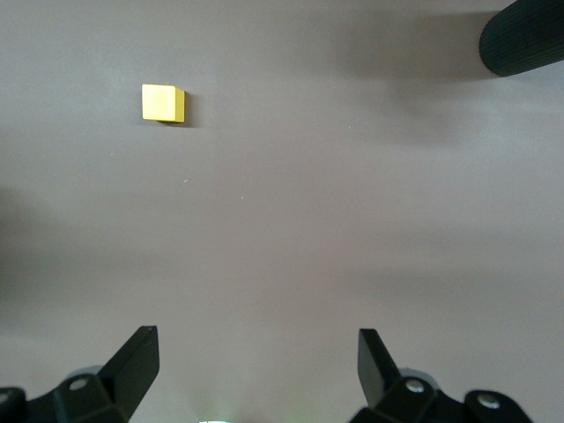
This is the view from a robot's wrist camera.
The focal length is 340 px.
Report the depth value at the surface at x=189, y=329.
62.5 cm.
From where this photo was taken, how far away is the surface at x=205, y=119?
55.2 cm.
From where the camera is, is the surface at x=411, y=69 the more distant one compared to the surface at x=300, y=314?
No.
what is distance between the block located at x=163, y=103 and the surface at x=397, y=188
38.9 cm.
Is the gap between the camera and the block located at x=163, y=103 smaller than 120 cm?
Yes.
Let me know the depth of the surface at x=397, y=188.
56.3 cm.
How far away from the viewer does the surface at x=304, y=82 sit?
53.6 cm.
